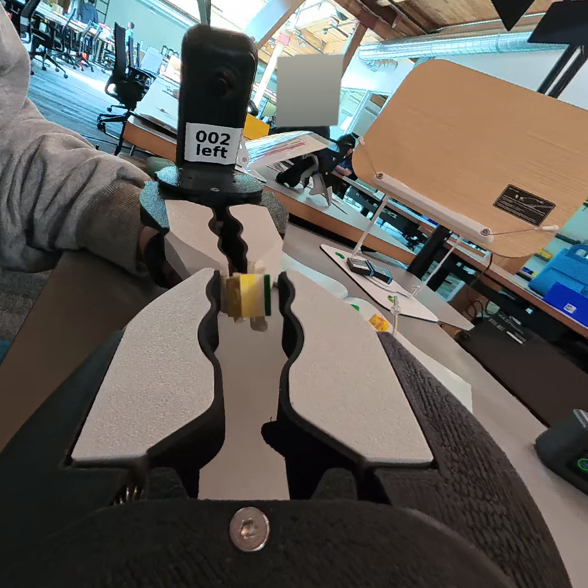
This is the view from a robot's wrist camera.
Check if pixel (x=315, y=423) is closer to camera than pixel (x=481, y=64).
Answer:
Yes.
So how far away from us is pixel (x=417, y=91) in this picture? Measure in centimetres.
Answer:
I'd say 62.6 centimetres.
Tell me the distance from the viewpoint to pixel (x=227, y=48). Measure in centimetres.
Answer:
Maybe 18.9 centimetres.
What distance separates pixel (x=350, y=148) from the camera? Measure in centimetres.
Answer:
Somewhere near 120.3 centimetres.
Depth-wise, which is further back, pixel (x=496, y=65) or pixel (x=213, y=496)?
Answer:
It's pixel (x=496, y=65).
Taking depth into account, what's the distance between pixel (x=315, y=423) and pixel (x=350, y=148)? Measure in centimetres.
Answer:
About 126.4 centimetres, straight-line.
